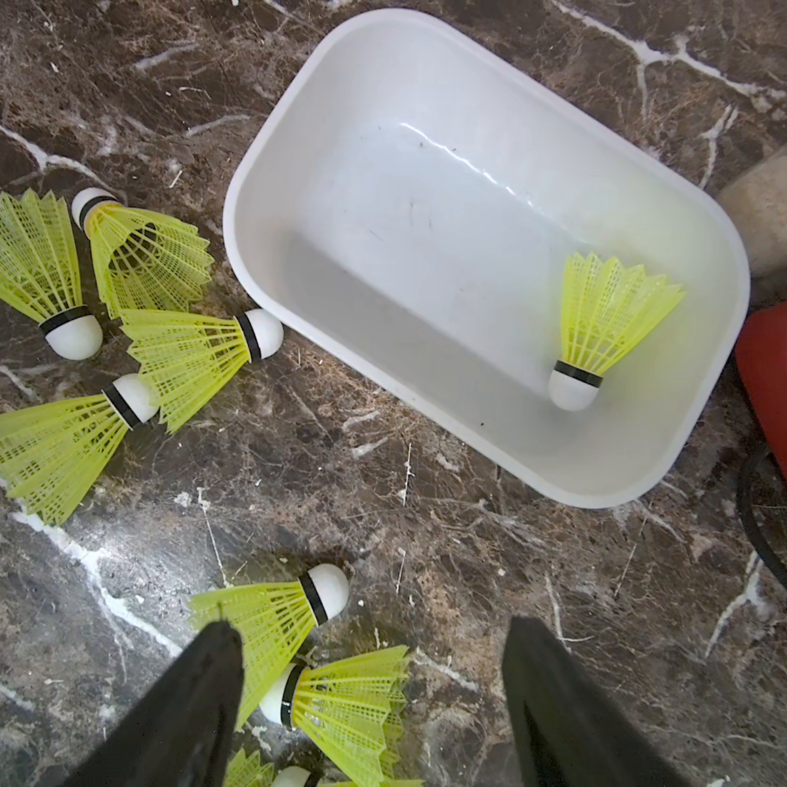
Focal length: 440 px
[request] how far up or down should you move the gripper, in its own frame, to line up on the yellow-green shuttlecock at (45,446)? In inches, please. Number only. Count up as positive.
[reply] -1.2
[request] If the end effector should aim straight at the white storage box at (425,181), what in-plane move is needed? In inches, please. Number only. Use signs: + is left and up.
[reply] (-1.2, 2.9)
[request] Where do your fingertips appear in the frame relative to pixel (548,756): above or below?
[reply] above
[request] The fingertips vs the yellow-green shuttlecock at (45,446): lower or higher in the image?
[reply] lower
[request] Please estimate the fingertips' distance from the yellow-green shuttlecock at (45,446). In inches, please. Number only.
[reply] 8.0
